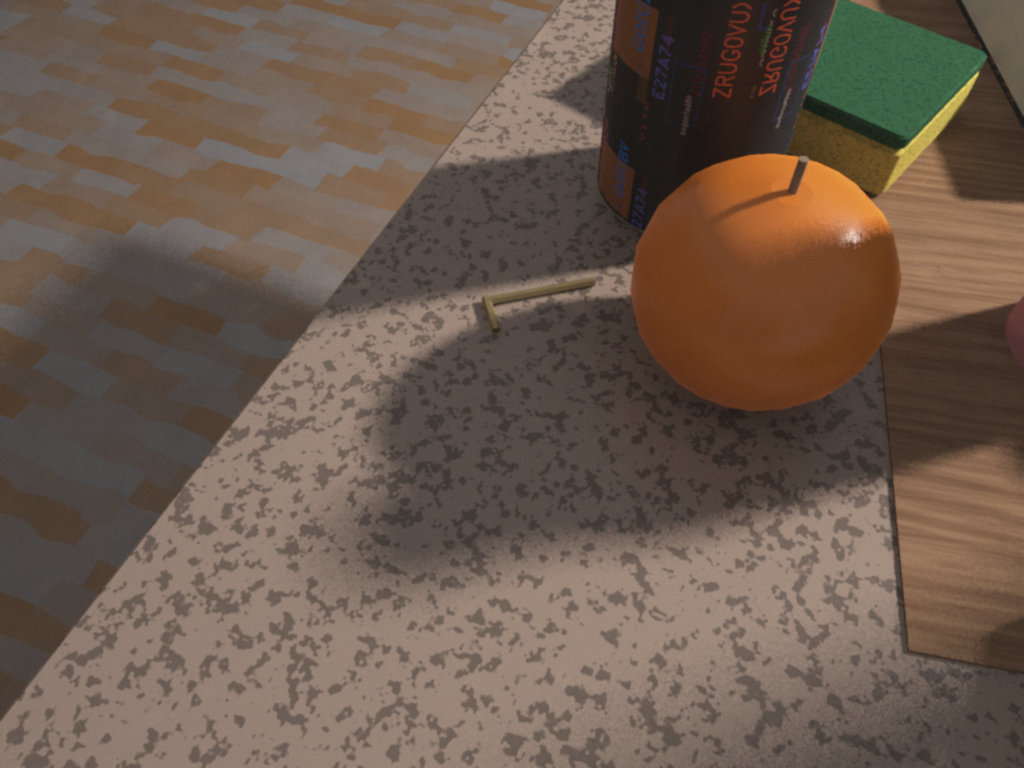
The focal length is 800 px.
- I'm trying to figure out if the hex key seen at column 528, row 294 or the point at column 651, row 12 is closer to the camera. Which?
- That would be the point at column 651, row 12.
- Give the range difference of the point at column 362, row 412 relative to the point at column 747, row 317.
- 4.7 cm more distance.
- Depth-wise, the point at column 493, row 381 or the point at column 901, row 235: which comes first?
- The point at column 493, row 381 is nearer the lens.
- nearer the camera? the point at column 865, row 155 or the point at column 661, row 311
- The point at column 661, row 311, by the look of it.
